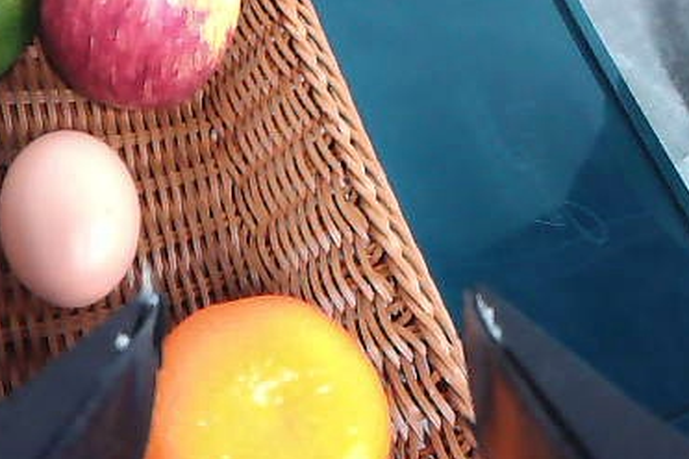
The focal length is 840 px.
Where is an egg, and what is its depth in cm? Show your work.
Position in the image: (69, 215)
Edges: (69, 132), (69, 306)
Span in pixels = 306 - 132 = 174 px
True span ≈ 5.7 cm
Distance from the camera = focal length · true span / span in pixels = 840 · 5.7 / 174 = 27.5 cm
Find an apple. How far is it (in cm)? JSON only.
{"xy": [139, 4], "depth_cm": 27.9}
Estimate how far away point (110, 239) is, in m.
0.265
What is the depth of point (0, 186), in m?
0.274
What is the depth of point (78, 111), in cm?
32.4
